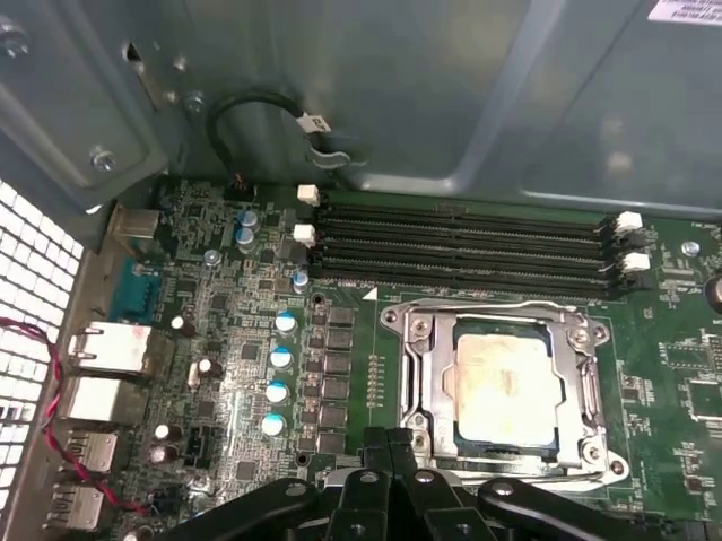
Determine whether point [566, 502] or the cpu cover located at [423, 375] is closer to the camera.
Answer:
point [566, 502]
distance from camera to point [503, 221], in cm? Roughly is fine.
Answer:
22 centimeters
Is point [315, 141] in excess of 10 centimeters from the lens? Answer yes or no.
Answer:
yes
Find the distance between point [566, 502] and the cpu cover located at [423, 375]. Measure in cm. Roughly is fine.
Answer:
9 centimeters
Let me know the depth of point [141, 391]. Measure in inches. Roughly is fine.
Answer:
7 inches
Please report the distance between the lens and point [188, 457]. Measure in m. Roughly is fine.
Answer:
0.16 meters
